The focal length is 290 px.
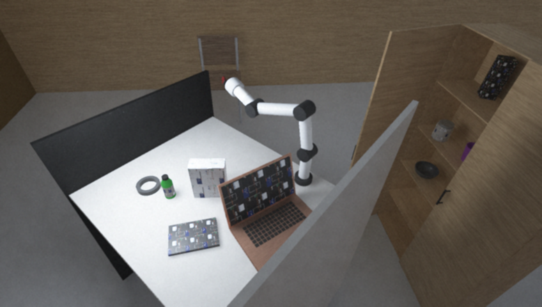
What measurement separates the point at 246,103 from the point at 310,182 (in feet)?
1.620

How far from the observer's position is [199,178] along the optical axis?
4.106ft

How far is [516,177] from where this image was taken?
3.732ft

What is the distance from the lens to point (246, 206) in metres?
1.216

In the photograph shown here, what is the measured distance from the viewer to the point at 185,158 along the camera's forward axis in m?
1.538

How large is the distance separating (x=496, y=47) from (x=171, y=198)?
177.0 cm

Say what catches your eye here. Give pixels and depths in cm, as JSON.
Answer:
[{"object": "book", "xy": [192, 236], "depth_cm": 117.1}, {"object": "box", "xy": [207, 176], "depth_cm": 124.9}, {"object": "laptop", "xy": [263, 208], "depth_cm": 127.6}]

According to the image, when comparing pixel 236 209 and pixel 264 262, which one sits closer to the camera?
pixel 264 262

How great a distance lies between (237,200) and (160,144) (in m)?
0.700

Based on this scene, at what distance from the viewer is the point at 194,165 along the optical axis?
122.6 centimetres

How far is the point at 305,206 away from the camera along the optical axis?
130.7 cm

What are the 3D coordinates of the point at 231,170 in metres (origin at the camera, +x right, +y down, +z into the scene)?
(-0.207, 0.088, 1.483)

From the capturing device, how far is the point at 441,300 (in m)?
1.618

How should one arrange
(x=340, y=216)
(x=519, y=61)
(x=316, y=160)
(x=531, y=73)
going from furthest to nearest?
1. (x=316, y=160)
2. (x=519, y=61)
3. (x=531, y=73)
4. (x=340, y=216)

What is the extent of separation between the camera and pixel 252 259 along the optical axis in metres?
1.105

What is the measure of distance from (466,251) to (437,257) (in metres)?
0.240

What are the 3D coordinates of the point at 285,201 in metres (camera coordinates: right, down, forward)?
(0.067, 0.223, 1.323)

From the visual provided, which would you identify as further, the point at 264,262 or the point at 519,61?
the point at 519,61
